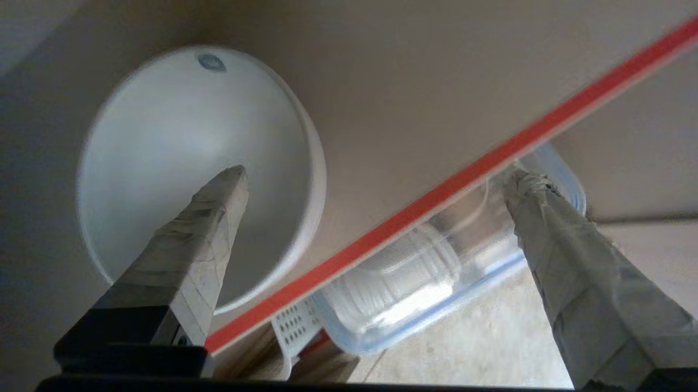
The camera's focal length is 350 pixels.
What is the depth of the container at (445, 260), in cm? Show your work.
Real span ≈ 30.2 cm
Edges: (330, 335), (575, 177)
Span in pixels = sqrt((575 - 330)^2 + (335 - 177)^2) = 292 px
Depth = focal length * real span / span in pixels = 350 * 30.2 / 292 = 36.2 cm
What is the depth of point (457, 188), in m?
0.182
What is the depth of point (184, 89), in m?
0.174
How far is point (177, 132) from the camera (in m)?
0.184
